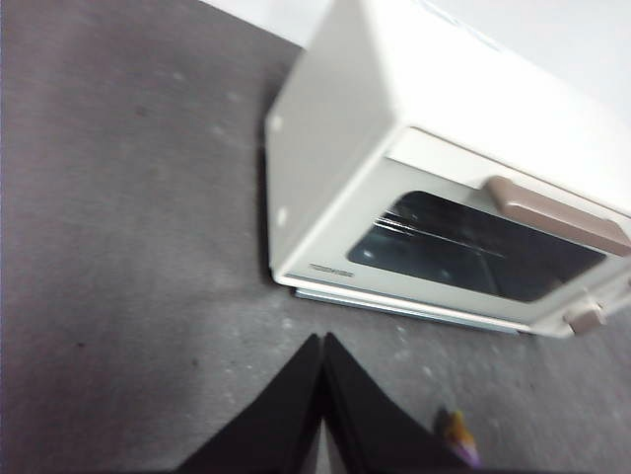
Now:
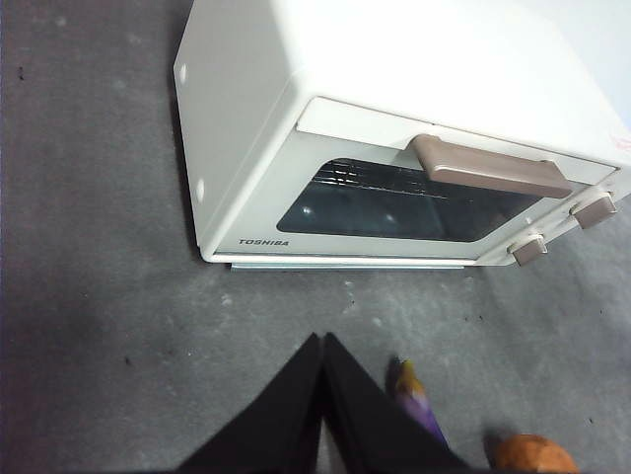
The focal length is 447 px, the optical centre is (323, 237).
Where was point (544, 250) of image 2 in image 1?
[603, 322]
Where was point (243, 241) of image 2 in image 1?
[312, 266]
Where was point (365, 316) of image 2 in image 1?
[416, 364]
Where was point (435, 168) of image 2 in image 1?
[507, 203]
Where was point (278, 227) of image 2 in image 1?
[347, 256]
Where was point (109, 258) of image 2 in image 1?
[191, 269]
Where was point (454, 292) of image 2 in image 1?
[505, 357]
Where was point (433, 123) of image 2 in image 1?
[507, 166]
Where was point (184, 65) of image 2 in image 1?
[279, 117]
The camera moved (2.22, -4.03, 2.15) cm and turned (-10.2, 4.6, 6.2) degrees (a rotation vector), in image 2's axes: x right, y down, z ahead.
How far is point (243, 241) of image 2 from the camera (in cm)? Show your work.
Same point in image 1: (312, 266)
Lens distortion: small
With the camera's turn undone = (312, 266) rotated by (10.2, -4.6, -6.2) degrees = (275, 189)
Parallax in y = 189 - 241 = -52 px
Pixels from centre = 189 - 237 = -48 px
Depth = (focal length * move down - pixels from centre * move ahead) / parallax = (447 * (-4.03) - (-48) * 2.15) / (-52) = (-1801.41 - (-103.2)) / (-52) = -1698.21 / (-52) = 32.7 cm
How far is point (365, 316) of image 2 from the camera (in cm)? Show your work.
Same point in image 1: (416, 364)
Lens distortion: small
With the camera's turn undone = (416, 364) rotated by (10.2, -4.6, -6.2) degrees = (385, 272)
Parallax in y = 272 - 316 = -44 px
Pixels from centre = 272 - 237 = 35 px
Depth = (focal length * move down - pixels from centre * move ahead) / parallax = (447 * (-4.03) - 35 * 2.15) / (-44) = (-1801.41 - 75.25) / (-44) = -1876.66 / (-44) = 42.7 cm
